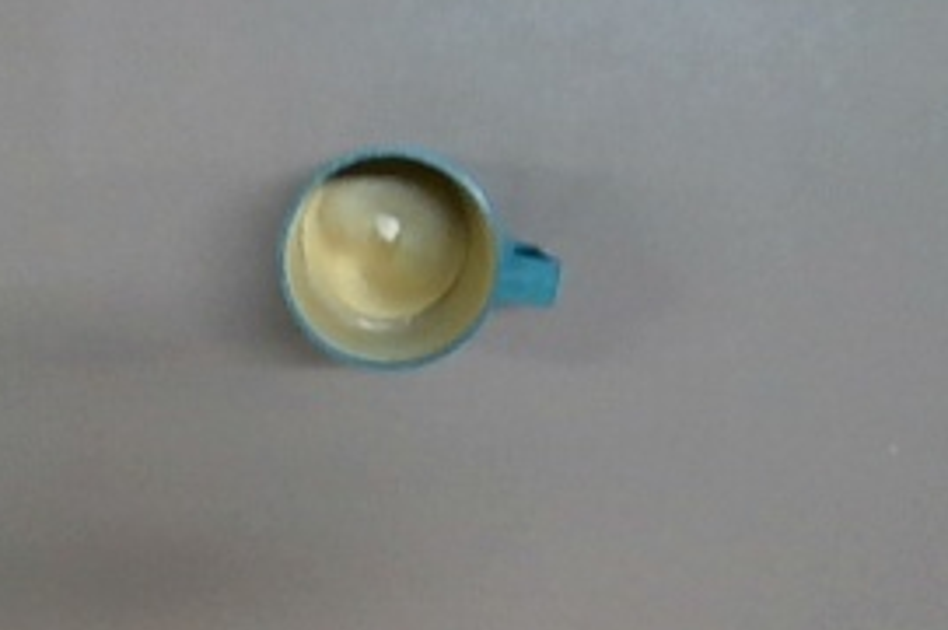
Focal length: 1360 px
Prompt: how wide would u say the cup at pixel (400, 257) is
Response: 9.3 cm

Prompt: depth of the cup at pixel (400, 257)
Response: 58.7 cm

